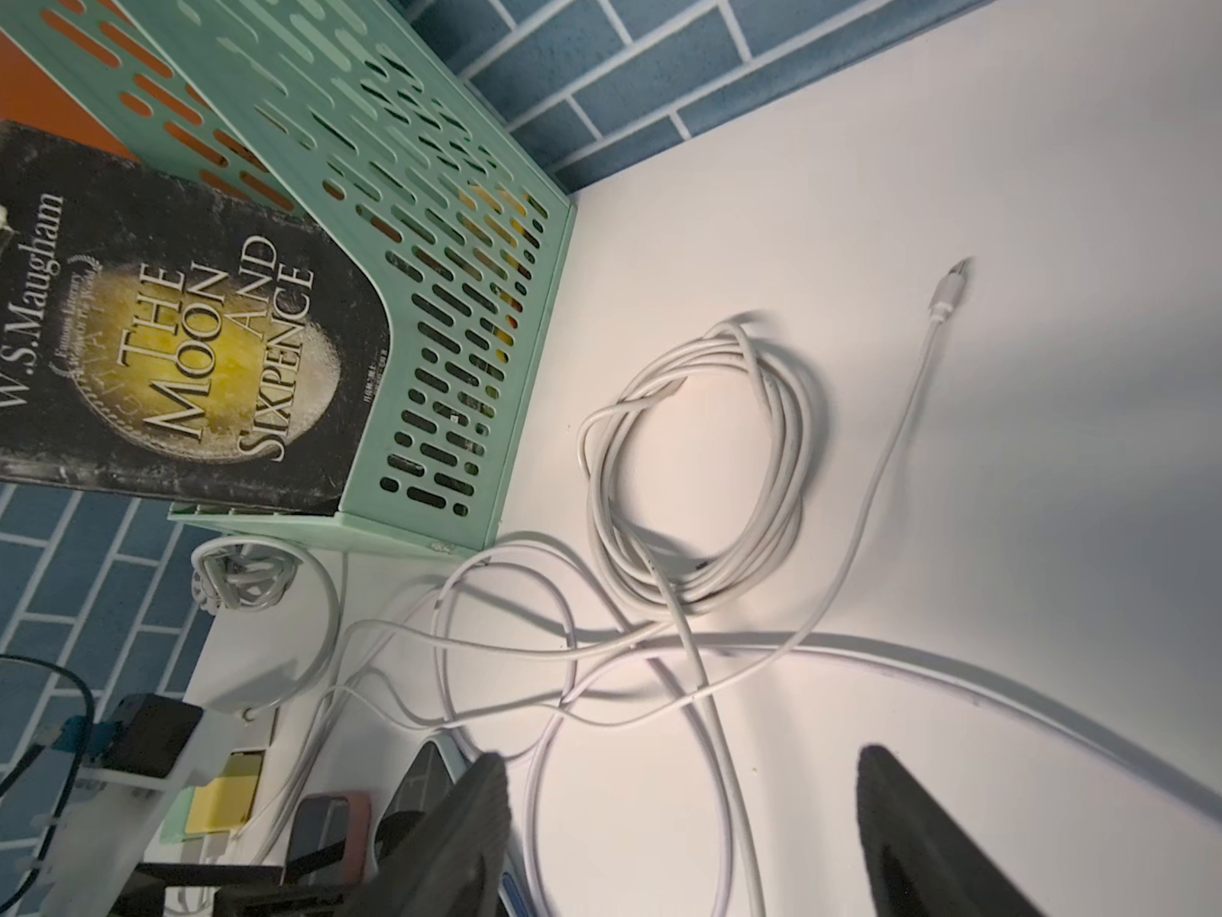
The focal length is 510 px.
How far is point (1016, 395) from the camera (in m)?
0.19
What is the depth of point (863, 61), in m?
0.30
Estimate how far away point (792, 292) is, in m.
0.26
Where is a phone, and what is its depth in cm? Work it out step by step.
Location: (322, 857)
Endpoints: (289, 834), (367, 843)
Apparent size = √((367 - 289)² + (843 - 834)²) = 79 px
True size ≈ 4.1 cm
Depth = focal length × true size / apparent size = 510 × 4.1 / 79 = 26.5 cm
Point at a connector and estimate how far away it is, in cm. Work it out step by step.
Location: (954, 284)
Endpoints: (937, 321), (963, 259)
Apparent size = √((963 - 937)² + (321 - 259)²) = 67 px
True size ≈ 2.9 cm
Depth = focal length × true size / apparent size = 510 × 2.9 / 67 = 22.1 cm
